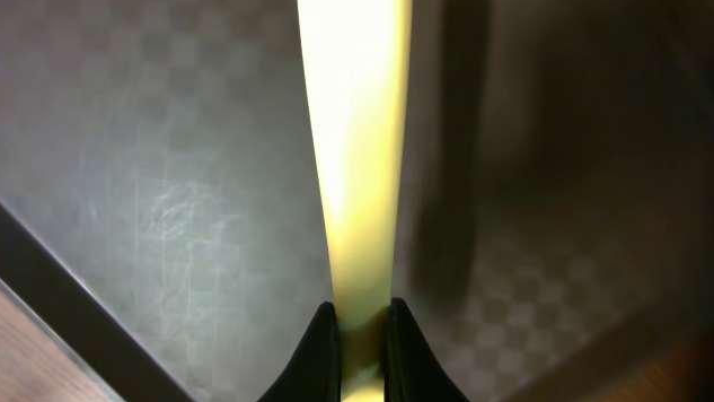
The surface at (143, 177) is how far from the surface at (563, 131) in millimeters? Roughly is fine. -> 186
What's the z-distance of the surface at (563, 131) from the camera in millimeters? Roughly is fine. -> 161
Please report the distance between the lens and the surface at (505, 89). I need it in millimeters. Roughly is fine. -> 157
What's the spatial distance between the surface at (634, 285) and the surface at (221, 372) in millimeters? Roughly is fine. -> 202
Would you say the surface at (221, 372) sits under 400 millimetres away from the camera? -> Yes.
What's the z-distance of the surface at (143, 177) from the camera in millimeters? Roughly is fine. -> 160
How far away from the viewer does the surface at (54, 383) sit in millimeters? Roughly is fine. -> 178
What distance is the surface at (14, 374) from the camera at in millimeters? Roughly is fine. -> 177
